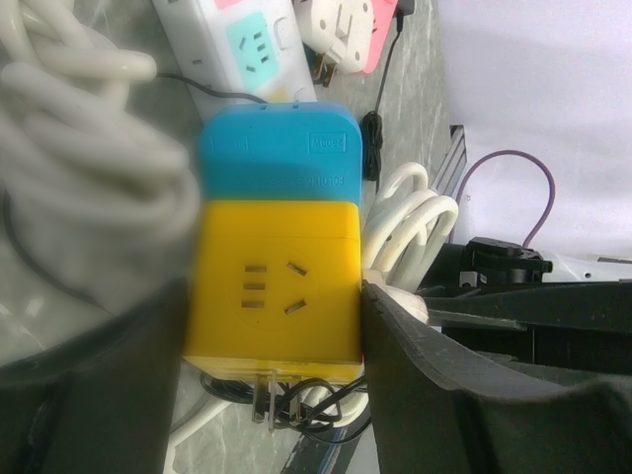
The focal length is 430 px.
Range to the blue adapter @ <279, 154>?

145 mm

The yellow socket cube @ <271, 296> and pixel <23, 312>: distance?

113 mm

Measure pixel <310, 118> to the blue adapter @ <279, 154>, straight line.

16 mm

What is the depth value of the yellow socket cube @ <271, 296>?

131 mm

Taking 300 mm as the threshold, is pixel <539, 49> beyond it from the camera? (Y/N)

Y

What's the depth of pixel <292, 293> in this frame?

132 mm

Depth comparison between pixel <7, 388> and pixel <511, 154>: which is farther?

Pixel <511, 154>

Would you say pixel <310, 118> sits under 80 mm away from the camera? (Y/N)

N

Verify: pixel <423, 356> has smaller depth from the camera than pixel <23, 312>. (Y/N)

Y

